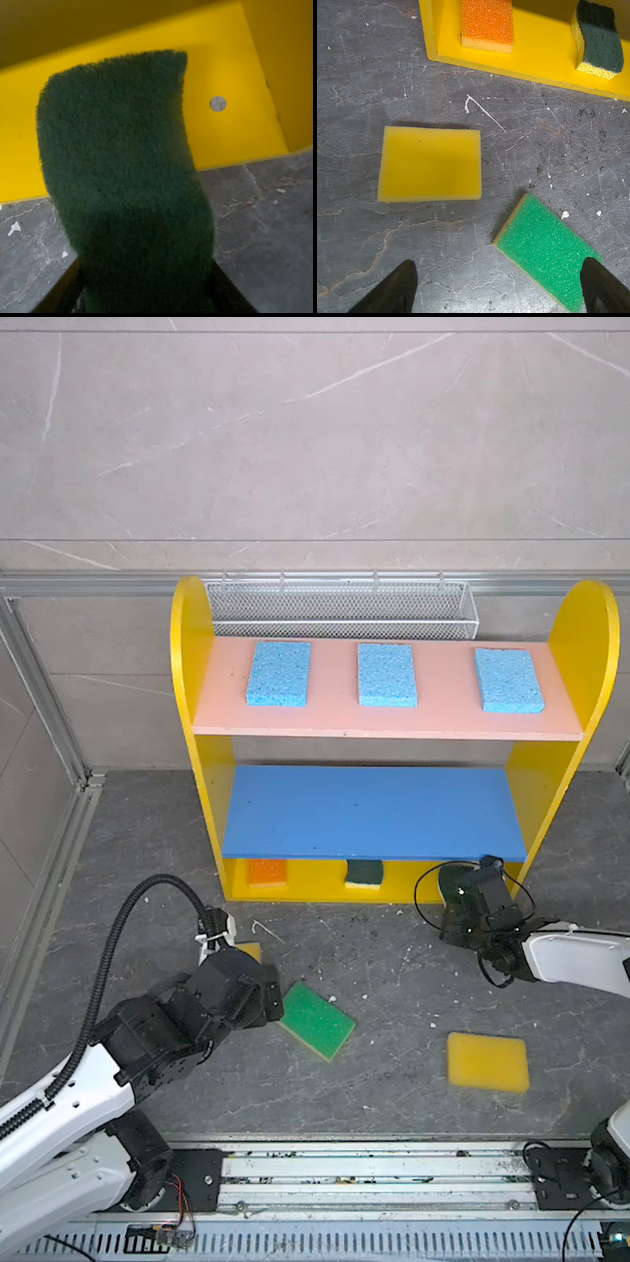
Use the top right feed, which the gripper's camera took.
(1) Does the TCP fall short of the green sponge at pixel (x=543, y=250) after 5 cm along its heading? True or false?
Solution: true
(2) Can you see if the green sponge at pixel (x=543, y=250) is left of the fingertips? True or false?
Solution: false
